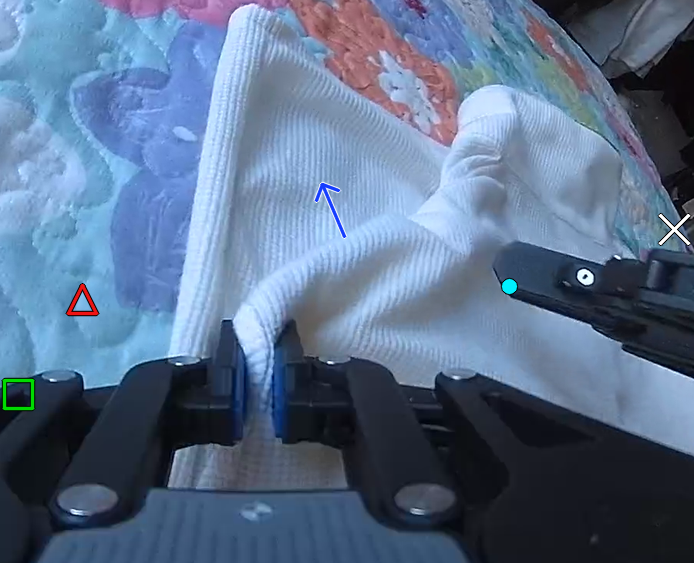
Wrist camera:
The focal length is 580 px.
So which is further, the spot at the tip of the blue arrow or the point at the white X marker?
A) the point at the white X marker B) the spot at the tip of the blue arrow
A) the point at the white X marker
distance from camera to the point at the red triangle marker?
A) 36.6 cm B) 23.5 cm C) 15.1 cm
C) 15.1 cm
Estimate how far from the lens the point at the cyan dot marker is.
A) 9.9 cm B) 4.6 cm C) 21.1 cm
C) 21.1 cm
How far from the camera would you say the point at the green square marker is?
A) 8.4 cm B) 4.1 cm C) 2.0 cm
A) 8.4 cm
